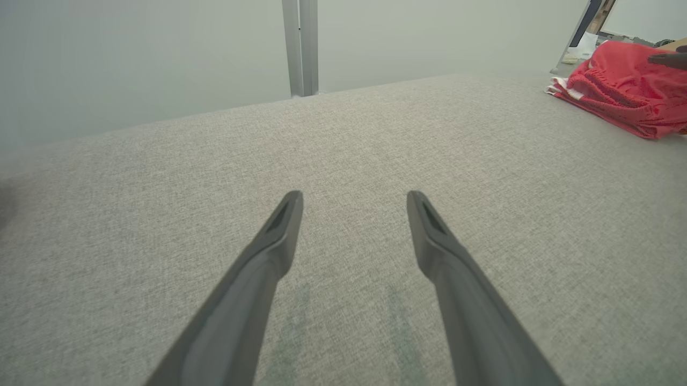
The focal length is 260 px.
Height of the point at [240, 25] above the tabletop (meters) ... 0.016
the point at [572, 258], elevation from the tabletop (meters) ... 0.000
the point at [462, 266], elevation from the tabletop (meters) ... 0.071
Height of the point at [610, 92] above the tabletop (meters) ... 0.025
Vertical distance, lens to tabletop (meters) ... 0.134
